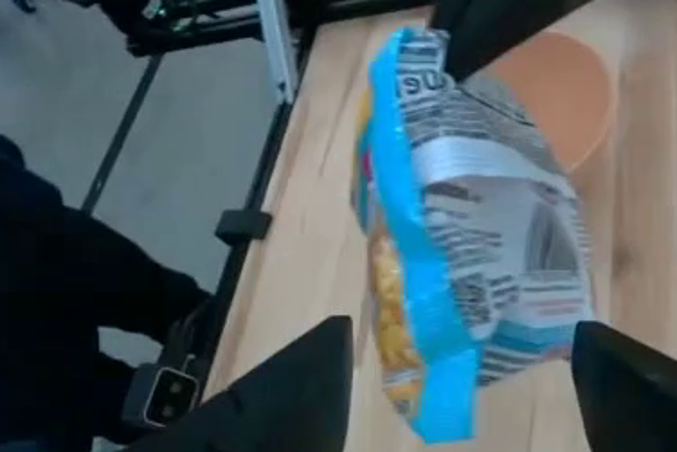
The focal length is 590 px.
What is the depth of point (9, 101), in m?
2.689
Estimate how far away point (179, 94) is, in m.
2.196
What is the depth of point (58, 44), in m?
2.761
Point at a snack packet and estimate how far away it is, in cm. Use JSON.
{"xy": [465, 202], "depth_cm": 13.2}
